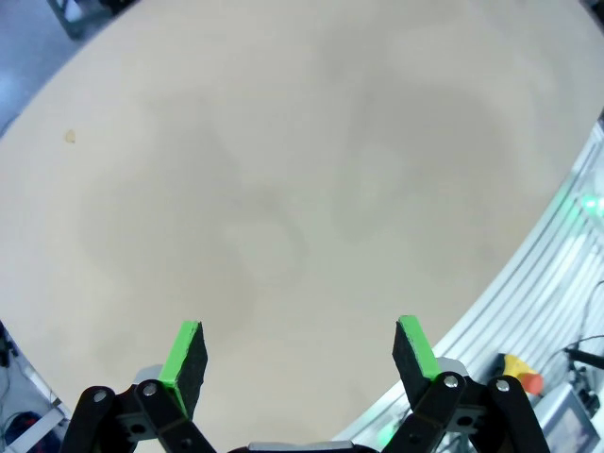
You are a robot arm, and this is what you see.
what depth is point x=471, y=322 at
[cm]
53.3

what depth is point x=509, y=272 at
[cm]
54.2

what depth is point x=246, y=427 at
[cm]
35.8

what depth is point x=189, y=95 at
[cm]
35.6

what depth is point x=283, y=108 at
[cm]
36.7

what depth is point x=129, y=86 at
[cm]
34.9

